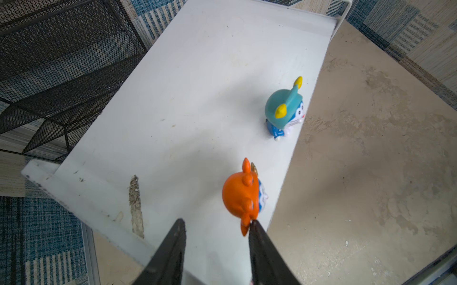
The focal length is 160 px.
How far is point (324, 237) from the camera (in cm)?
40.0
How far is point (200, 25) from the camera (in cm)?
20.9
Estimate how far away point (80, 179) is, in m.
0.150
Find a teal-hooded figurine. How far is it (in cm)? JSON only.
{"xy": [284, 112], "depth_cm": 10.8}
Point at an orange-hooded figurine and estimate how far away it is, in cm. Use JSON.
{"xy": [245, 197], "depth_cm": 9.3}
